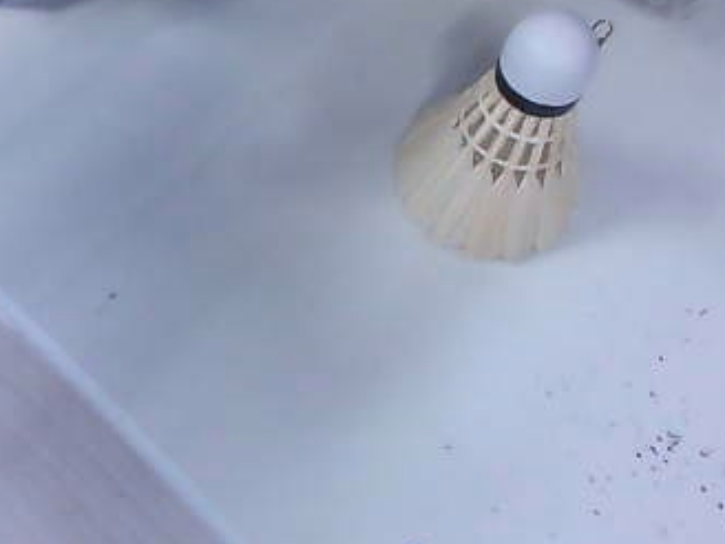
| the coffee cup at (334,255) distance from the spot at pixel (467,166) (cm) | coffee cup not visible |
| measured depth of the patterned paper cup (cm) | not in frame |
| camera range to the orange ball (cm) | not in frame |
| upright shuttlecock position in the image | (496,164) |
